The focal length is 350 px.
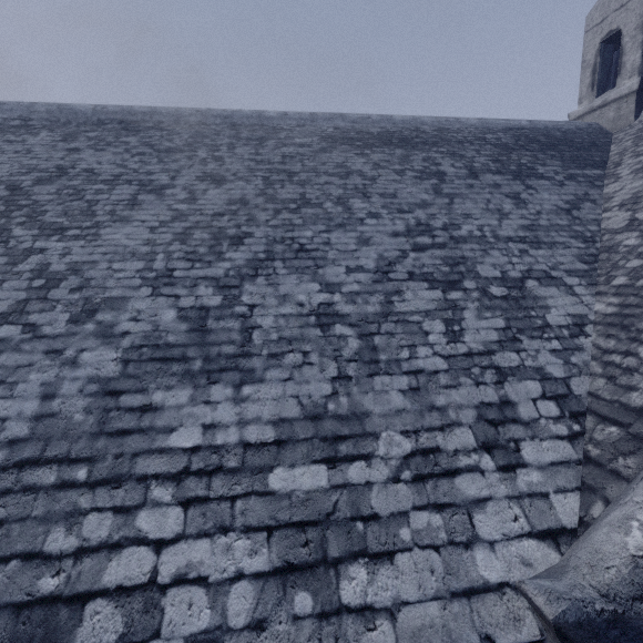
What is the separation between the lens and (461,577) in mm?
2919

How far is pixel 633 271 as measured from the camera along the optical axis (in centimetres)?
494

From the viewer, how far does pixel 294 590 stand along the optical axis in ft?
9.08

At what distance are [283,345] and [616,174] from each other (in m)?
7.63

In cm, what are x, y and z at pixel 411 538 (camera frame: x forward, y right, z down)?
(306, 78, 186)

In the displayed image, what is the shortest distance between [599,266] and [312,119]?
251 inches

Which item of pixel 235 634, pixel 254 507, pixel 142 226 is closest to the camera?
pixel 235 634

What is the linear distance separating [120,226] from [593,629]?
21.6 ft

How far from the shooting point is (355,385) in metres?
3.91

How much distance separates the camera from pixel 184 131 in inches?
290

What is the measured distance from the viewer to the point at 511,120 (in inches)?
345

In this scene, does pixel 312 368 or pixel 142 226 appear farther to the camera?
pixel 142 226

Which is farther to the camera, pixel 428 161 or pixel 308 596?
pixel 428 161

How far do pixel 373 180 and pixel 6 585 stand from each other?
6.89 metres

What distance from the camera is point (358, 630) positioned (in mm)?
2648

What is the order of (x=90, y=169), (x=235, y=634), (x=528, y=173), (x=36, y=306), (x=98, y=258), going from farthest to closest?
(x=528, y=173), (x=90, y=169), (x=98, y=258), (x=36, y=306), (x=235, y=634)

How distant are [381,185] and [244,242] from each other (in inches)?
114

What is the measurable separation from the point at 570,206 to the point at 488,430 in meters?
5.12

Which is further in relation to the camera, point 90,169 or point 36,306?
point 90,169

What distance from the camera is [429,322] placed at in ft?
14.9

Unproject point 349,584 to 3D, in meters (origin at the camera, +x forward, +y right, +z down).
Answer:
(2.82, 0.23, 2.09)

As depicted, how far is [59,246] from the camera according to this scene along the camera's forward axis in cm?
484

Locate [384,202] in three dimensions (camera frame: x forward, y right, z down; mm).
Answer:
(6090, 1077, -2050)
